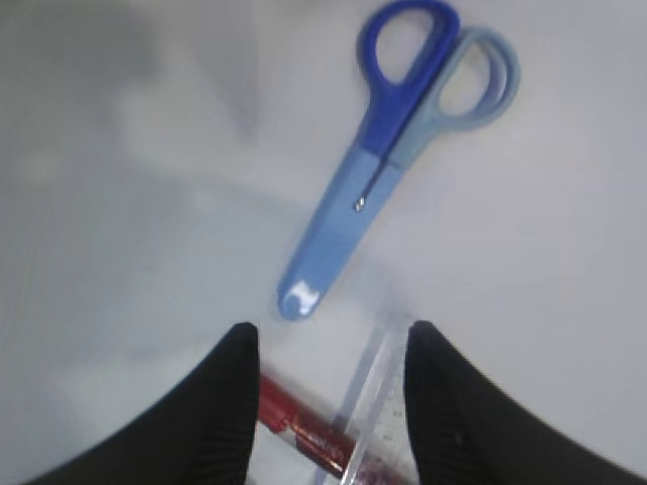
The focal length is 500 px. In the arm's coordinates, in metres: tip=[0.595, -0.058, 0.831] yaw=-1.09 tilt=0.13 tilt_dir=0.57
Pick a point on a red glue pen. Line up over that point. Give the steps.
Red glue pen: at (304, 429)
Where the gripper would land: (332, 271)
Offset right in the picture ~ -0.010 m
Offset up in the picture ~ -0.059 m
Picture right, in the arm's axes = (cos(yaw), sin(yaw)) = (cos(-1.09), sin(-1.09)) = (0.462, -0.887)
Picture up, in the arm's axes = (-sin(yaw), cos(yaw)) = (0.887, 0.462)
Move = offset right * picture right + offset up * picture up = -0.010 * (0.462, -0.887) + (-0.059) * (0.887, 0.462) = (-0.057, -0.018) m
Goal = tip + move = (0.595, -0.058) + (-0.057, -0.018) = (0.538, -0.076) m
Distance to move = sqrt((-0.057)**2 + (-0.018)**2) = 0.060 m
Already lined up (within 0.02 m)? 0.060 >= 0.02, so no
